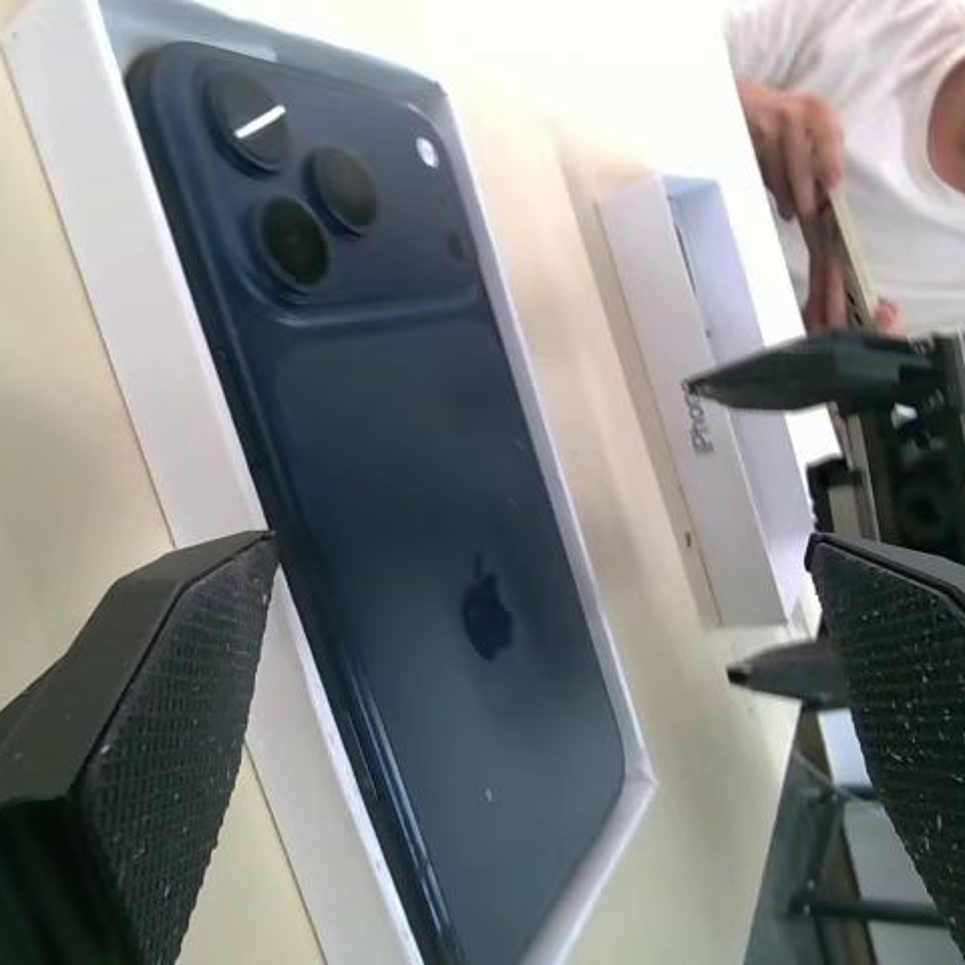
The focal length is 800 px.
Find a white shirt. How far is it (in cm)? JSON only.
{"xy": [951, 260], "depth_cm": 87.2}
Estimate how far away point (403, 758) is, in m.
0.133
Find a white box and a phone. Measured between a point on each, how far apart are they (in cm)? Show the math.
White box: pixel (670, 232), depth ≈ 32.9 cm
Phone: pixel (318, 220), depth ≈ 14.6 cm
Gap in the image plane ≈ 12.3 cm
Depth gap = 32.9 − 14.6 = 18.3 cm
Total distance = √(gap in the image plane² + depth gap²) = √(12.3² + 18.3²) = 22.0 cm
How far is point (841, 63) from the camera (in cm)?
83.3
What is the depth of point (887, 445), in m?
0.207
